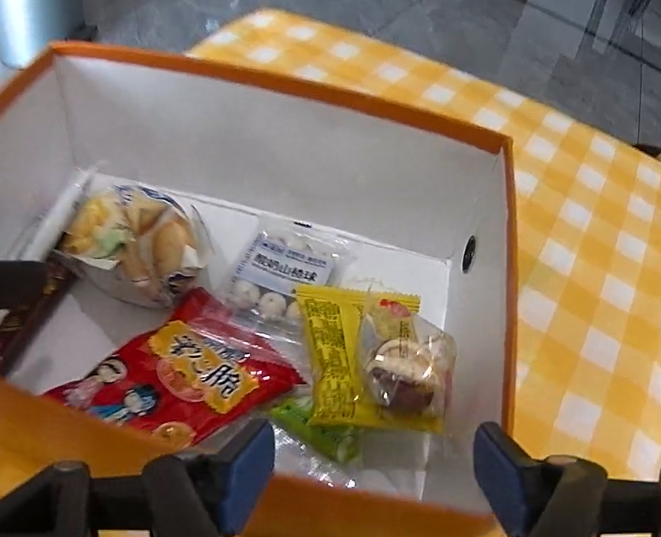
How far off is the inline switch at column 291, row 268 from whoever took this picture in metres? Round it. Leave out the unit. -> can't see any inline switch
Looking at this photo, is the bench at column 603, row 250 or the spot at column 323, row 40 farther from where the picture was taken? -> spot at column 323, row 40
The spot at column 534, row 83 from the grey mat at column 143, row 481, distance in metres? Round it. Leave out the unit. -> grey mat not visible
